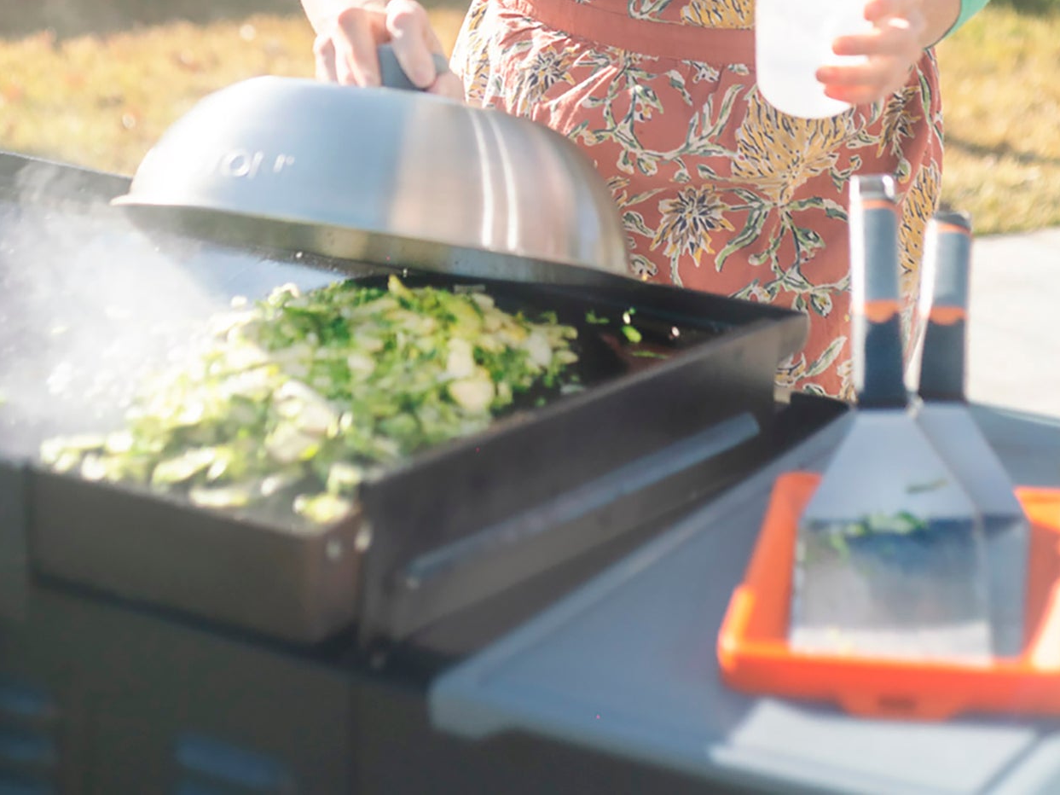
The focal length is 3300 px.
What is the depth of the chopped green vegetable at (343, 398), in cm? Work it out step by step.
Edge pixels: (44, 462), (575, 331)
Actual size ≈ 39.5 cm
Size in pixels = √((575 − 44)² + (462 − 331)²) = 547 px
Depth = focal length × actual size ÷ size in pixels = 3300 × 39.5 ÷ 547 = 238.3 cm
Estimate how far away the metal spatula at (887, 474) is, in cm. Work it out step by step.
Edge pixels: (887, 175), (887, 658)
Actual size ≈ 33.5 cm
Size in pixels = 658 − 175 = 483 px
Depth = focal length × actual size ÷ size in pixels = 3300 × 33.5 ÷ 483 = 228.9 cm
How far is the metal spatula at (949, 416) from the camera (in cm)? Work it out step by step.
Edge pixels: (943, 211), (991, 656)
Actual size ≈ 31.5 cm
Size in pixels = √((991 − 943)² + (656 − 211)²) = 448 px
Depth = focal length × actual size ÷ size in pixels = 3300 × 31.5 ÷ 448 = 232.0 cm
